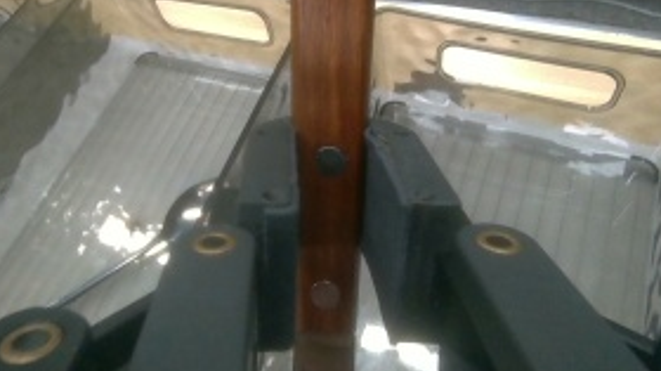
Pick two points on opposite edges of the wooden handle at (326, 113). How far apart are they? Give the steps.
Physical size ~ 1.2 cm
Opposite edges: (294, 112), (367, 115)
Size in the image = sqrt((367 - 294)**2 + (115 - 112)**2) = 73 px
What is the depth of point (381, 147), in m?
0.085
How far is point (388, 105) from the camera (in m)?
0.318
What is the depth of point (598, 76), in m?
0.242
